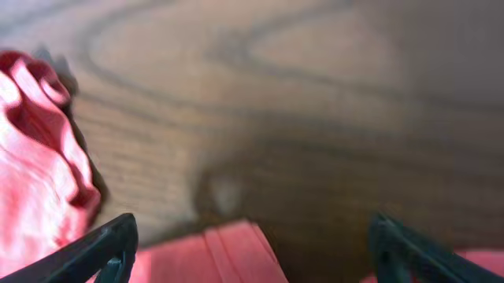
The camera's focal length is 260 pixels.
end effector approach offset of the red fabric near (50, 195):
5 centimeters
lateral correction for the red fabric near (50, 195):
left
